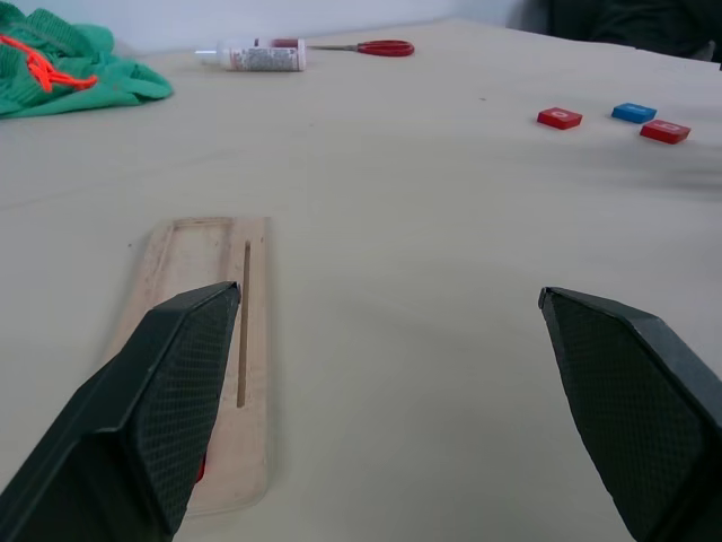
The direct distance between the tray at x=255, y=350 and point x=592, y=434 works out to 13.3 centimetres.
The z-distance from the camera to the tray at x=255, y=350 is 18.2 centimetres.
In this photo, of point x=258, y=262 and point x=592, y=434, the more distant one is point x=258, y=262.
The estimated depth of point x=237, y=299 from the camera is 10.3 centimetres.
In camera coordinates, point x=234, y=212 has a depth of 27.5 centimetres.
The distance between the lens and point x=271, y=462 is 14.2 centimetres.
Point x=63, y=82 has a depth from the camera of 41.7 centimetres.
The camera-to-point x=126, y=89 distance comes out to 44.5 centimetres.
